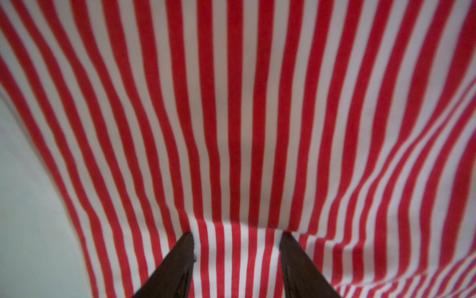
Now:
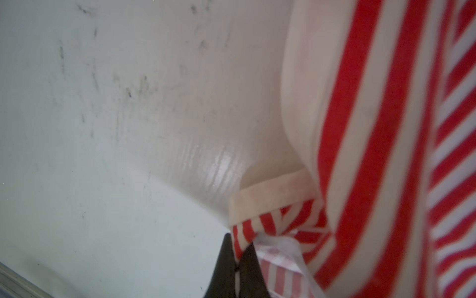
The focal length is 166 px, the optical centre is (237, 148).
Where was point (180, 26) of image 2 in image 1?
out of view
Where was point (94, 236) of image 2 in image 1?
out of view
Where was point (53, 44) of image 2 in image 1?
out of view
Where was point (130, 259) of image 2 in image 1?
out of view
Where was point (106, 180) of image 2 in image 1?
out of view
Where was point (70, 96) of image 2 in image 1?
out of view
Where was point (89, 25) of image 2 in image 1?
out of view
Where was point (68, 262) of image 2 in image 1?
out of view
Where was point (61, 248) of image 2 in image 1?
out of view
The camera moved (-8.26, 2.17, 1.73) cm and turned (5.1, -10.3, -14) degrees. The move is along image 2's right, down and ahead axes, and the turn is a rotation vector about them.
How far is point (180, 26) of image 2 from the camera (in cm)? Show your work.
In image 1: out of view, so can't triangulate
Depth by eye ≈ 7.5 cm
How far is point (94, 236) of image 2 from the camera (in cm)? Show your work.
In image 1: out of view, so can't triangulate
Depth by eye ≈ 14.9 cm
